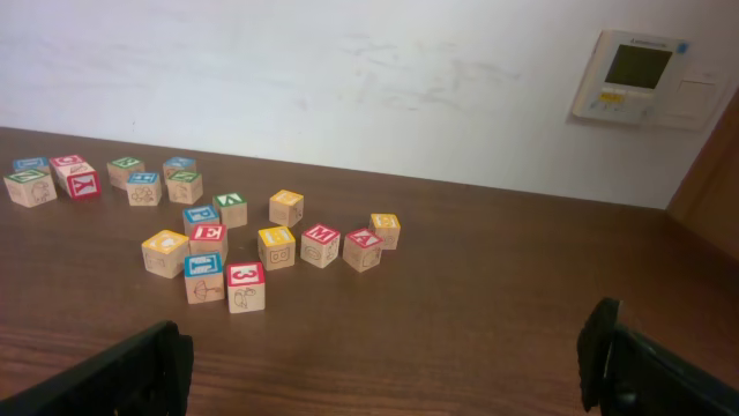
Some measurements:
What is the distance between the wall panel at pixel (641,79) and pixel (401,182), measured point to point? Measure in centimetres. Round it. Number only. 39
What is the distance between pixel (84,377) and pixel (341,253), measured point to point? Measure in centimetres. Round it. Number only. 36
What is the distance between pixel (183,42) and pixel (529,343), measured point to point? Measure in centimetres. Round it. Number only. 58
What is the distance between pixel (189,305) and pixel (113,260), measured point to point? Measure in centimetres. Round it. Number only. 10
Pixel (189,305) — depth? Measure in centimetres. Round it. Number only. 32
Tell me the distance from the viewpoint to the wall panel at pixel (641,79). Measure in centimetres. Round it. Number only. 55
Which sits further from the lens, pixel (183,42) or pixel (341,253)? pixel (183,42)
